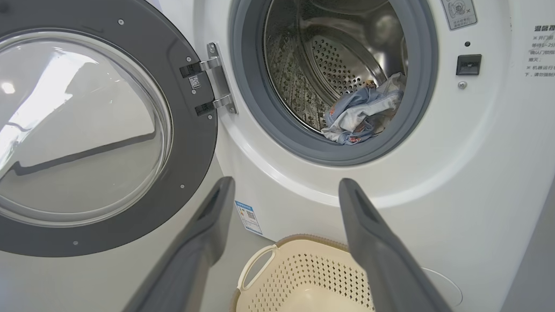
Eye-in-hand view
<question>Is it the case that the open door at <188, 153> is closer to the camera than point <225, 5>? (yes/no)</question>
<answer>No</answer>
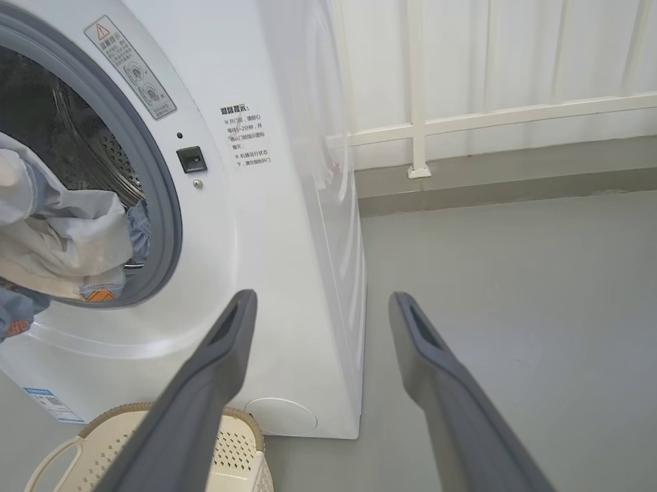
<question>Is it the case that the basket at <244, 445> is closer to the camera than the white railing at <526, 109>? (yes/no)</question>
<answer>Yes</answer>
